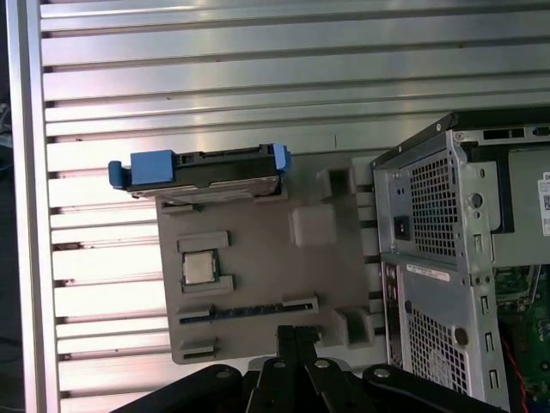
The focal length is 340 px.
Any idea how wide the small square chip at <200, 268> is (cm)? 3.4cm
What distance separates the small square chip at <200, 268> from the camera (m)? 0.357m
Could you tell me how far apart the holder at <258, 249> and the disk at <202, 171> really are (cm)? 16.3cm
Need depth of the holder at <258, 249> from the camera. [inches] 14.5in
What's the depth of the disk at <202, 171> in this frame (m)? 0.223m
